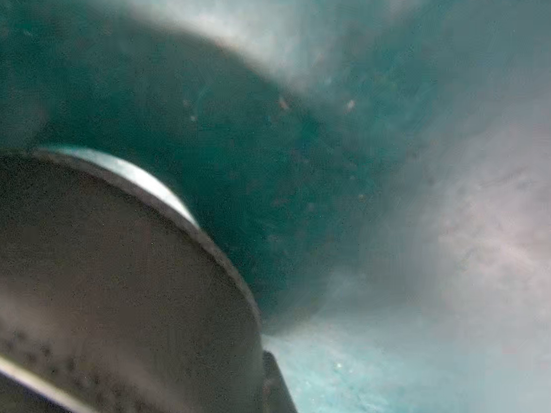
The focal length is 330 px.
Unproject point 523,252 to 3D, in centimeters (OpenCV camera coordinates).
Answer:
(4.8, 0.8, 7.6)

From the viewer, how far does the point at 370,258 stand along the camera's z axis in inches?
3.29

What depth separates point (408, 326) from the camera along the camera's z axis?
0.095m

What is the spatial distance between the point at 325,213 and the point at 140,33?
53mm

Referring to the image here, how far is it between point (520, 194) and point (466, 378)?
2.22 inches

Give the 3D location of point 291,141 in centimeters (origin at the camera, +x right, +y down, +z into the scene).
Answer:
(0.3, -1.3, 6.9)

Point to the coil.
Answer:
[72, 280]

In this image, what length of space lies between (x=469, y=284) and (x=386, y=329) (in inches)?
0.93

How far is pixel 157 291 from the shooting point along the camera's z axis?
62 mm

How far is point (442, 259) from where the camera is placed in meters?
0.080

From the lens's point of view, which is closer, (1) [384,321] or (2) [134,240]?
(2) [134,240]

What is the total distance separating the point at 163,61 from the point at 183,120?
12mm

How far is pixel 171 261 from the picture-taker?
67 millimetres

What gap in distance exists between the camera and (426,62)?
58 millimetres

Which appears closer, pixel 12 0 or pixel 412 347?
pixel 12 0

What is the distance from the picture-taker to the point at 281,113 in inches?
2.59

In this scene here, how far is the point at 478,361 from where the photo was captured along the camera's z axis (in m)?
0.097

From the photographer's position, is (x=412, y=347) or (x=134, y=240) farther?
(x=412, y=347)
